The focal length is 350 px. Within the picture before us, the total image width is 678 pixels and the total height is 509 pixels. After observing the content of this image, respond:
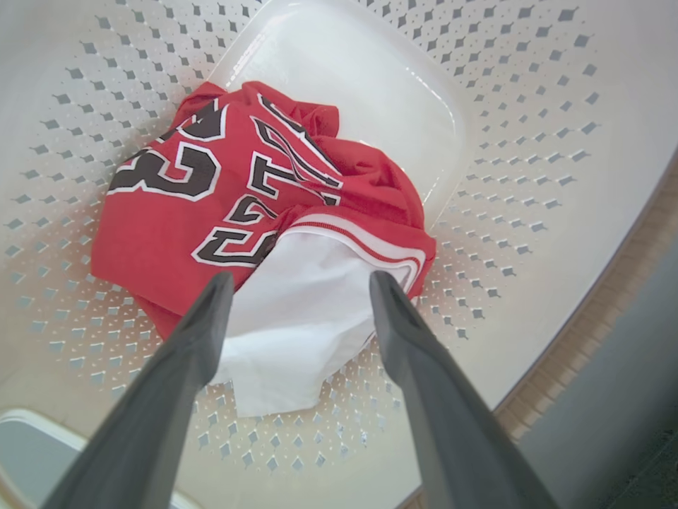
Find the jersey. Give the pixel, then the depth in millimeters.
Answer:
[186,211], 193 millimeters

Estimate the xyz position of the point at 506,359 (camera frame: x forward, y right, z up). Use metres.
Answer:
(0.150, 0.071, -0.045)

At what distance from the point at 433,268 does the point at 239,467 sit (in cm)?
16.3

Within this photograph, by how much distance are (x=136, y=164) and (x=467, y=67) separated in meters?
0.215

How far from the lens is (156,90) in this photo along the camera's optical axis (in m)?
0.193

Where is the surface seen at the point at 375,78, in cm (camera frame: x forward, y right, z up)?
(26.3, 2.8, 13.3)

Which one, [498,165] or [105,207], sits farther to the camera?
[498,165]

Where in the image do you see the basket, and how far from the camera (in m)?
[553,177], 0.179 m

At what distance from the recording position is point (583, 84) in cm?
17.1

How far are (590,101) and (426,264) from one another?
0.353ft

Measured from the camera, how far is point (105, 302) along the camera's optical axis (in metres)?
0.187

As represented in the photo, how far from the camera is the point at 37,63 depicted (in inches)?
4.56

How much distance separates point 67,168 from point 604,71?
258 millimetres

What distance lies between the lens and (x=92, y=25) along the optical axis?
13.0 cm

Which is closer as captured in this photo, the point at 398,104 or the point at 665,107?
the point at 665,107

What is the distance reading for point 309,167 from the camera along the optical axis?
199mm

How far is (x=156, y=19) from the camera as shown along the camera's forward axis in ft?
0.530

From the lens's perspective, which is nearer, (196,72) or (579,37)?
(579,37)

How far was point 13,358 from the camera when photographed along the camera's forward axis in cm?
12.6
